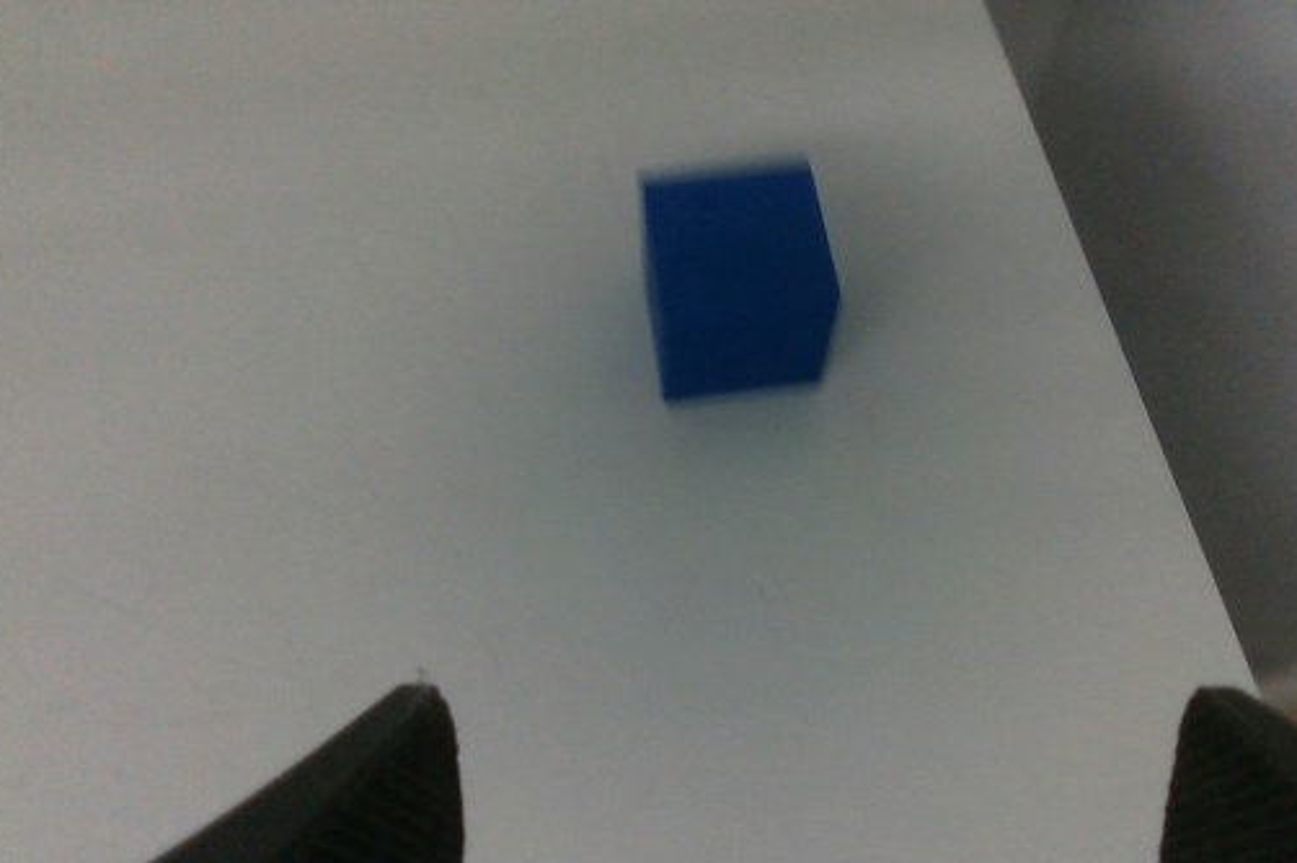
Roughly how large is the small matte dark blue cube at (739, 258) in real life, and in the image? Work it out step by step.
True size ≈ 6.4 cm
Endpoints: (730, 172), (754, 388)
Size in the image = √((754 - 730)² + (388 - 172)²) = 217 px
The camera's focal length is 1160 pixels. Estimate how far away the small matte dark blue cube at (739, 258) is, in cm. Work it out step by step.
Depth = focal length · true size / size in the image = 1160 · 6.4 / 217 = 34.2 cm
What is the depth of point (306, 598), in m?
0.321
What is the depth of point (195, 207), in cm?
37.6
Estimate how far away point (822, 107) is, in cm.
41.1
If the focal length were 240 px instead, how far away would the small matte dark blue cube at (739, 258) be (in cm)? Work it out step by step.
Depth = focal length · true size / size in the image = 240 · 6.4 / 217 = 7.1 cm
